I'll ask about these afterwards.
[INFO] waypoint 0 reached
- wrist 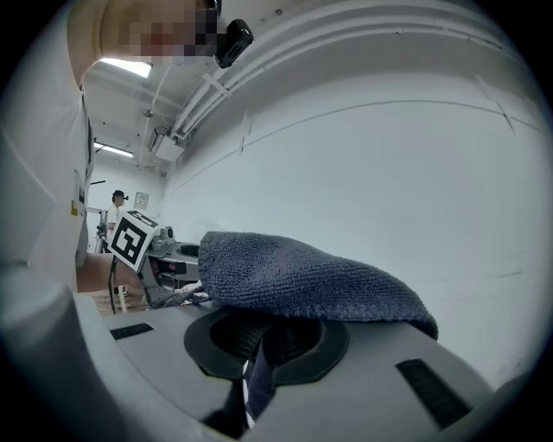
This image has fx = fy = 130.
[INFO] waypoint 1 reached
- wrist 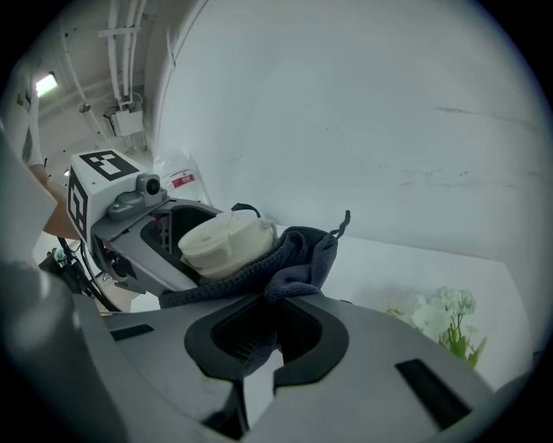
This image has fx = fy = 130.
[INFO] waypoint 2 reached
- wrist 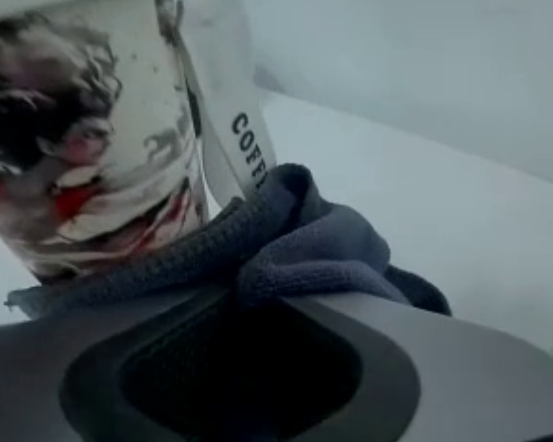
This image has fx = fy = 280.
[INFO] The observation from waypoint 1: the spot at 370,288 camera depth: 0.22m
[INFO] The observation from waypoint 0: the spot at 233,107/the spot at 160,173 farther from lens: The spot at 160,173
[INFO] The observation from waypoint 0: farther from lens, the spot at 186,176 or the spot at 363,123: The spot at 186,176
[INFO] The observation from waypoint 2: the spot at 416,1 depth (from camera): 0.23m
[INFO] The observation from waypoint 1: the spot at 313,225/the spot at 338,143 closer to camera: The spot at 338,143
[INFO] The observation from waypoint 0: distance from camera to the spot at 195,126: 2.27m
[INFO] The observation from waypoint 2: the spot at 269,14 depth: 0.38m
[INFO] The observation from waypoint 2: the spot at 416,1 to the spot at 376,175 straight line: 0.20m
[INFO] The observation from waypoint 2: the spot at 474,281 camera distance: 0.21m
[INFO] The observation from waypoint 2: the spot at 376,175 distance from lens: 0.29m
